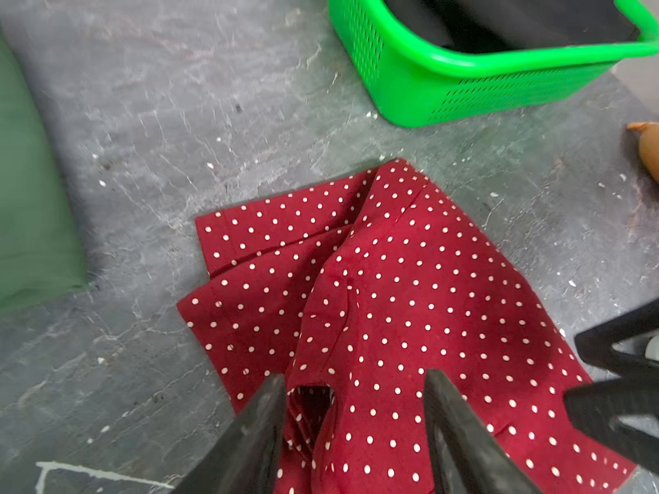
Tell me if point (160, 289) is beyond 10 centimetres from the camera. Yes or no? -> Yes.
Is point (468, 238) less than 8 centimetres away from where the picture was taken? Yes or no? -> No.
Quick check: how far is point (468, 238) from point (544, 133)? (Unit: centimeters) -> 25.0 centimetres.
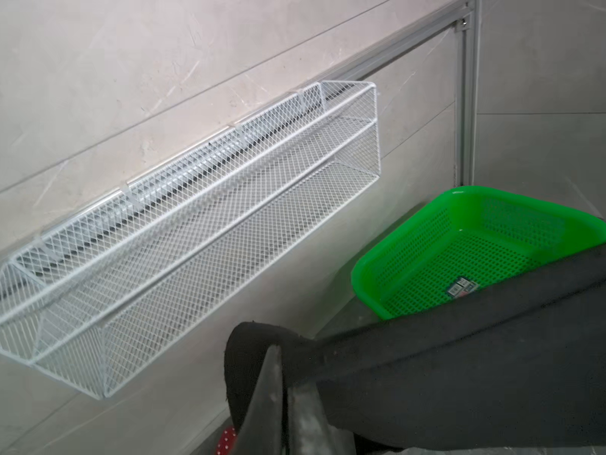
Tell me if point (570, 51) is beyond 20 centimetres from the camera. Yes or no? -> Yes.
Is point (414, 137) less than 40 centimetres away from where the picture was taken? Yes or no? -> No.
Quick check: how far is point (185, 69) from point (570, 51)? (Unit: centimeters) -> 66.6 centimetres.
